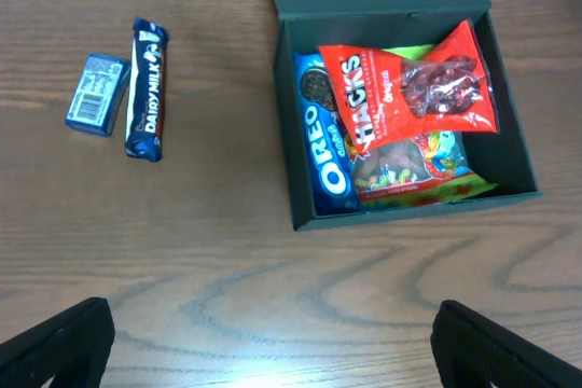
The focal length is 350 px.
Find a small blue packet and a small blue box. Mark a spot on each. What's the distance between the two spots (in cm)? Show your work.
Small blue packet: pixel (151, 38), depth ≈ 35.2 cm
Small blue box: pixel (96, 101), depth ≈ 33.6 cm
Offset in the image plane ≈ 8.4 cm
Depth offset = 35.2 - 33.6 = 1.6 cm
Straight-line distance = √(offset in the image plane² + depth offset²) = √(8.4² + 1.6²) = 8.6 cm
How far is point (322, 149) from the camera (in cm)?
32.0
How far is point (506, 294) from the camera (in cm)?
35.0
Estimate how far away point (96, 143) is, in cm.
35.1
